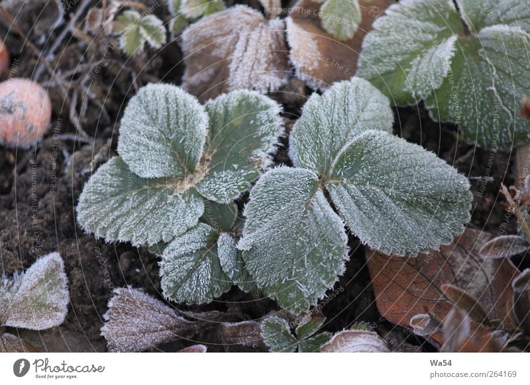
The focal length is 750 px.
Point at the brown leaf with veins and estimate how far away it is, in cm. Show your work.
Pixel: (437, 271)
Edge pixels: (373, 286), (518, 274)
Apparent size = √((518 − 373)² + (286 − 274)²) = 145 px
True size ≈ 5.7 cm
Distance = focal length × true size ÷ apparent size = 750 × 5.7 ÷ 145 = 29.5 cm
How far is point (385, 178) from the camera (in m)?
0.292
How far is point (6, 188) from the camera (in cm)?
32.7
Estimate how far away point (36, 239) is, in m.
0.315
